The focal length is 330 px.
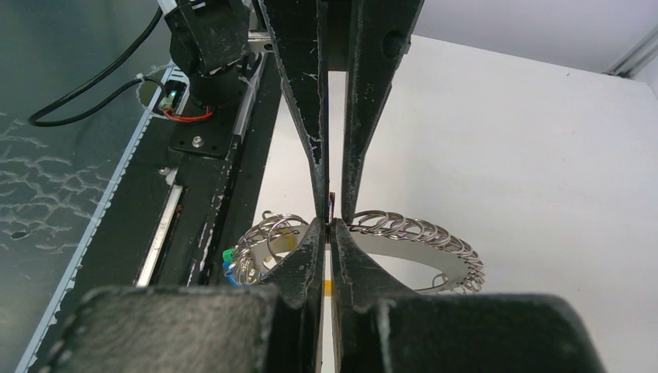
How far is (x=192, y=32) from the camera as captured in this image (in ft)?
1.097

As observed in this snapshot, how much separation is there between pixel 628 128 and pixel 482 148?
1.013 feet

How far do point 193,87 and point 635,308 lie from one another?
2.027 feet

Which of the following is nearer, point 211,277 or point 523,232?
point 211,277

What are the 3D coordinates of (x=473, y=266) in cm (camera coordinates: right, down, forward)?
(7.9, 4.4, 18.5)

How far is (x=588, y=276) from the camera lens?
424 mm

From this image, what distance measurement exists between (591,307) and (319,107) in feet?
1.512

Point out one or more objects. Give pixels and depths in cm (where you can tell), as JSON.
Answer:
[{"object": "keyring", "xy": [420, 228]}, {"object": "black rail", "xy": [194, 202], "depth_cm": 38.6}, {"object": "keys", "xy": [228, 260]}]

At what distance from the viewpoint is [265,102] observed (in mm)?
484

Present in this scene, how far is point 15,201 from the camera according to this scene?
352 millimetres

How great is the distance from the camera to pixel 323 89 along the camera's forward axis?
124 mm

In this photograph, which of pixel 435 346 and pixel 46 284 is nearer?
pixel 435 346

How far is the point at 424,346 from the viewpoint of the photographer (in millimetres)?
31

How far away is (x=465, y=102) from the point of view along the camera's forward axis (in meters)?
0.550

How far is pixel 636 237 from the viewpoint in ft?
1.533

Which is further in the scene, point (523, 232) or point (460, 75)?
point (460, 75)

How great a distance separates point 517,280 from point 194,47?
0.457 metres

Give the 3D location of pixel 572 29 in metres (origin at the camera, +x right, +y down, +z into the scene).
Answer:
(0.475, -0.311, 0.653)
